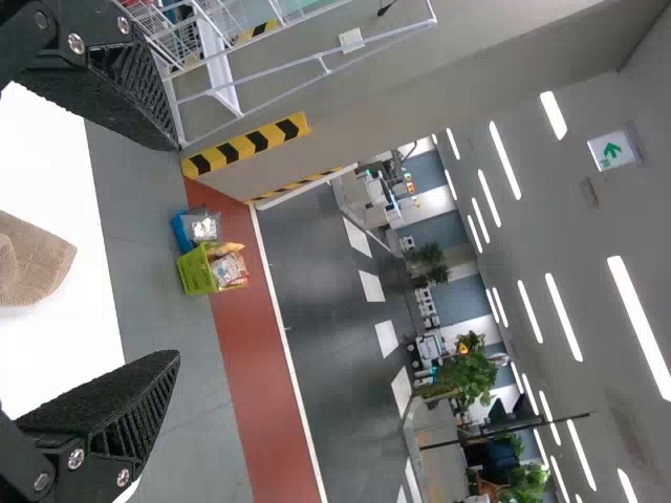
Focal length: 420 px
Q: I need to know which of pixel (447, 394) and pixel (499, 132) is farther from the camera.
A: pixel (447, 394)
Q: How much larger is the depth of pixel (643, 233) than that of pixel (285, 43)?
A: 0.62 metres
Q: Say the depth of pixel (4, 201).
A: 0.45 metres
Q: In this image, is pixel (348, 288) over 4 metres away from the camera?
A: yes
